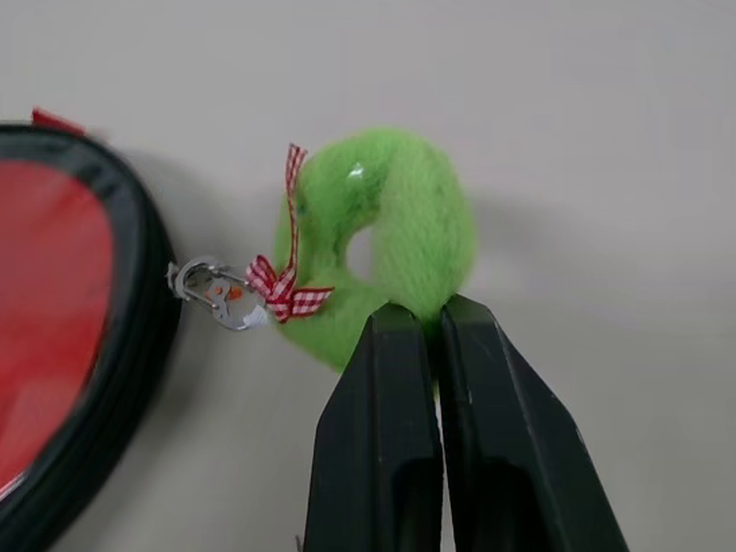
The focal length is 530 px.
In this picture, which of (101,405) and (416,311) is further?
(101,405)

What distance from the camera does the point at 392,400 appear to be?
67 mm

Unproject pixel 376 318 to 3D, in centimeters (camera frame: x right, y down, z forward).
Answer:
(0.1, 0.7, 8.2)

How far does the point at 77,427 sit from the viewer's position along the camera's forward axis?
15.7cm

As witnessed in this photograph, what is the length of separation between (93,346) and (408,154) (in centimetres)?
12.3

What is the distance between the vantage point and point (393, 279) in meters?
0.094

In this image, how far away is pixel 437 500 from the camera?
2.53 inches

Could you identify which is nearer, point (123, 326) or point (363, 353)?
point (363, 353)

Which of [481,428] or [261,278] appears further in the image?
[261,278]

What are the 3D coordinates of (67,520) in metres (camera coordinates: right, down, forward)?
(-0.088, 0.072, 0.156)

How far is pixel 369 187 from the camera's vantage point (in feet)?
0.381

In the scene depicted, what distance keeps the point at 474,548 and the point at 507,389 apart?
0.020 metres

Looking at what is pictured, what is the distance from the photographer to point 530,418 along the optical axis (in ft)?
0.215

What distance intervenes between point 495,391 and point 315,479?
0.98 inches

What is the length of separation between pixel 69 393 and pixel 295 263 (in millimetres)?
102

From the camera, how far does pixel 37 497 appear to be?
15.1 cm

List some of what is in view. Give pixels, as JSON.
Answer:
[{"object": "fuzzy green ring zip-pull", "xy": [374, 249]}]

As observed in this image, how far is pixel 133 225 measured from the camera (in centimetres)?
18.8
